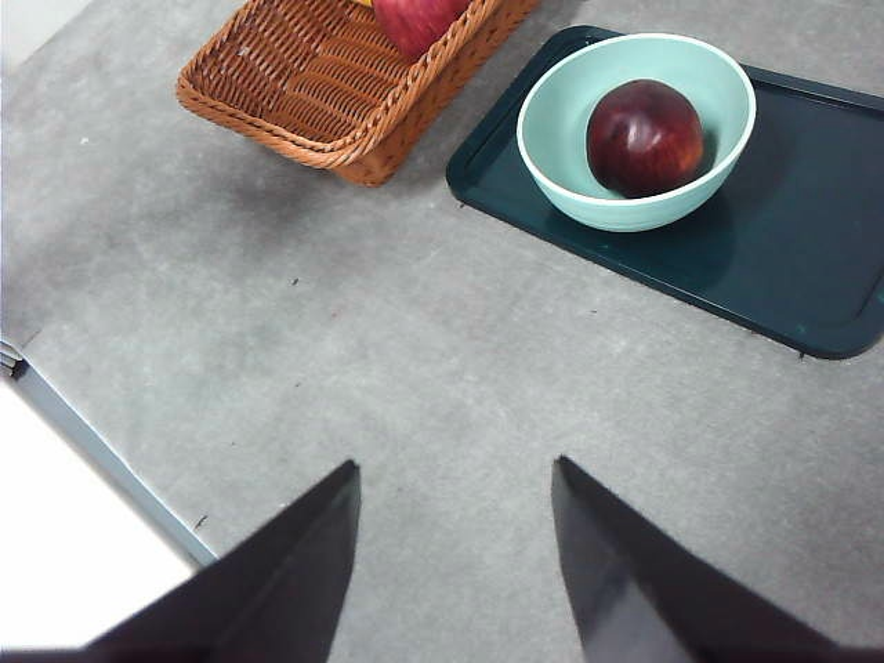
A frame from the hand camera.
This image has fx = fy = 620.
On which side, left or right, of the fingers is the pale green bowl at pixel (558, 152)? right
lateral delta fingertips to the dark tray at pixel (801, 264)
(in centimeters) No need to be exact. right: 18 cm
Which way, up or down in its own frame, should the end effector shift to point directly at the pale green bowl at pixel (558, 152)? up
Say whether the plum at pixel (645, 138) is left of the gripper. no
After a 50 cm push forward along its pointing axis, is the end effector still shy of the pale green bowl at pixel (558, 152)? no
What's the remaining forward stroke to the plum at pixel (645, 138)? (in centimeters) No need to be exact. ~23 cm
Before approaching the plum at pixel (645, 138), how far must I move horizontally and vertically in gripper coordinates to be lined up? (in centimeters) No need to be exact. right: 10 cm and up: 5 cm
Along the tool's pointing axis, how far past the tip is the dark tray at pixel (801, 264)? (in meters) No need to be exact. ~0.21 m
